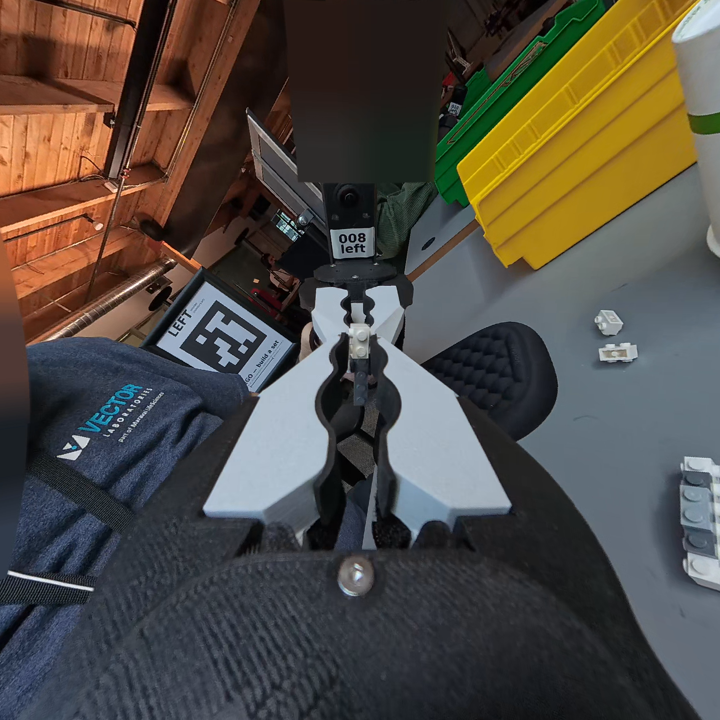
[request] Checking: how far is the surface at 690,296 from my camera right now, in centimeters? Digits only.
[reply] 18.8
[request] Checking: how far is the surface at 78,101 from my camera right now, in centimeters? Digits only.
[reply] 277.7
[request] Checking: how far is the white brick at 359,341 from my camera right now, in centimeters? Digits only.
[reply] 14.3
[request] Checking: how far is the surface at 230,441 from my camera right now, in centimeters? Digits only.
[reply] 7.9
[request] Checking: how far is the surface at 57,557 from my camera right now, in centimeters? Digits only.
[reply] 20.9
